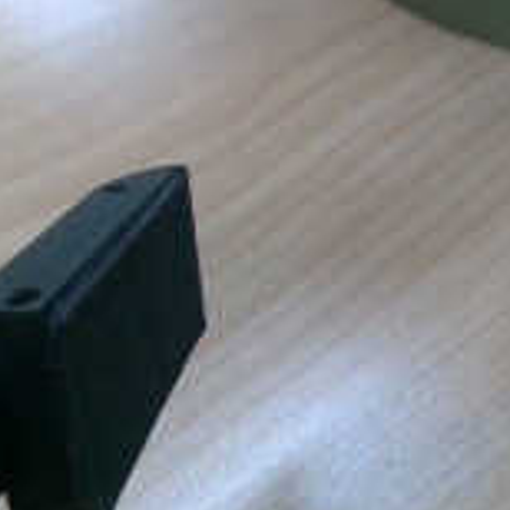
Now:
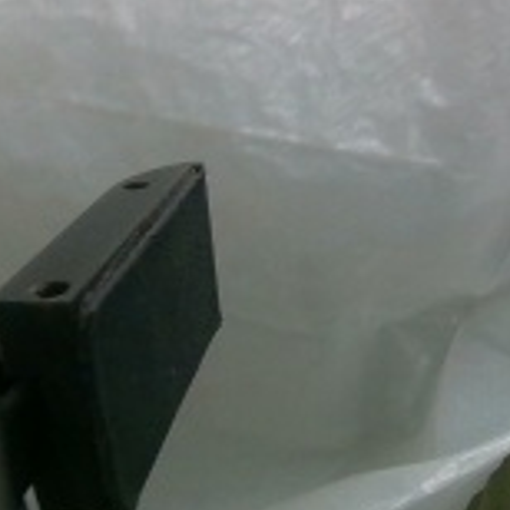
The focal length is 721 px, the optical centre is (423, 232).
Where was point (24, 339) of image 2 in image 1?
on the gripper
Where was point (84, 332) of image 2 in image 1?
on the gripper
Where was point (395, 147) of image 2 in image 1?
out of view
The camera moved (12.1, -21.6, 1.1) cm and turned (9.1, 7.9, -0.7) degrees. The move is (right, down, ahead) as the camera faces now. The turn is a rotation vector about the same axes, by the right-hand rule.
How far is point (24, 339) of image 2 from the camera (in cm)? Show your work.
Match in image 1: it moves with the camera, so can't triangulate
Depth: about 6.7 cm
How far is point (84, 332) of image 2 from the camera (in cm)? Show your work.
Match in image 1: it moves with the camera, so can't triangulate
Depth: about 6.6 cm
